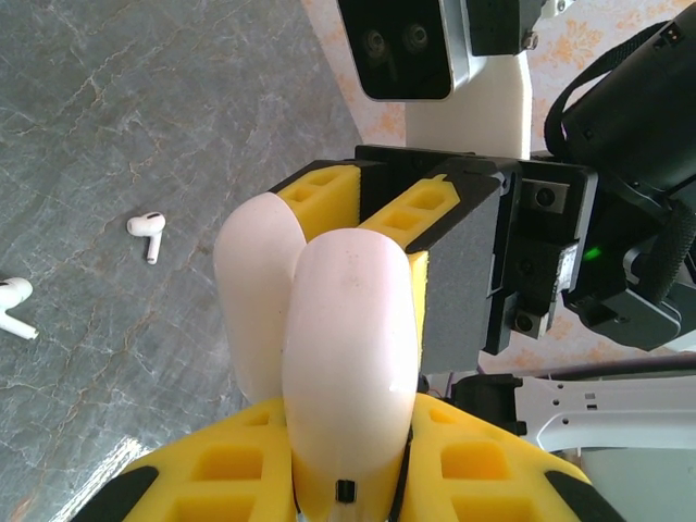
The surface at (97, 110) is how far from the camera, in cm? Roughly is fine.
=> 27 cm
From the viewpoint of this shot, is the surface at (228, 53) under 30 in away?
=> Yes
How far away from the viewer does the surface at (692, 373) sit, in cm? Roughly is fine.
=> 52 cm
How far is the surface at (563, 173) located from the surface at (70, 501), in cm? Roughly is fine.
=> 27 cm
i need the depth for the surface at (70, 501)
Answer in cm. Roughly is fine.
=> 21 cm
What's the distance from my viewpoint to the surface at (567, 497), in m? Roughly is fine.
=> 0.06 m
